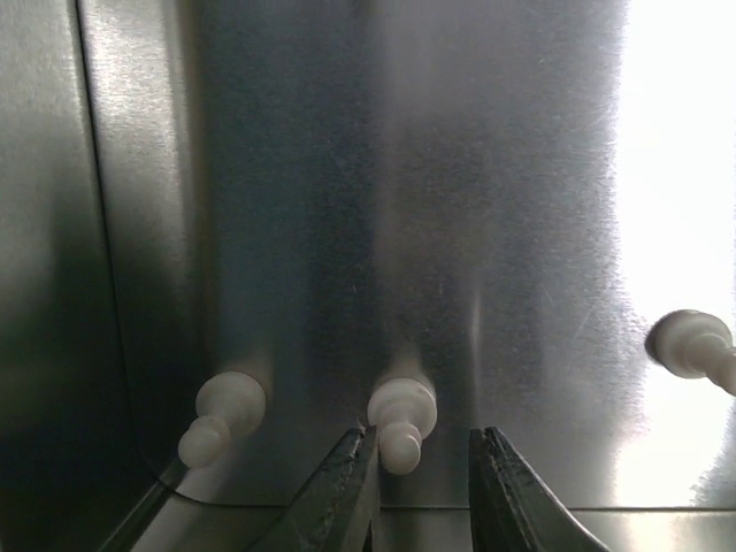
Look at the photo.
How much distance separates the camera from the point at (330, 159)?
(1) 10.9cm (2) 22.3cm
1
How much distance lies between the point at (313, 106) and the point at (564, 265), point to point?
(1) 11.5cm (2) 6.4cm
2
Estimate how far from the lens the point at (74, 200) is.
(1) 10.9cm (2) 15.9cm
1
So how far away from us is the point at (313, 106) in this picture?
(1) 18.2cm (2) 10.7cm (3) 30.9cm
2
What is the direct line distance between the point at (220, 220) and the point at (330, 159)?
2.9cm
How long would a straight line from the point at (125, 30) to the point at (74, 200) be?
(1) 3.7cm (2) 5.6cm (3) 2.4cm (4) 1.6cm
1
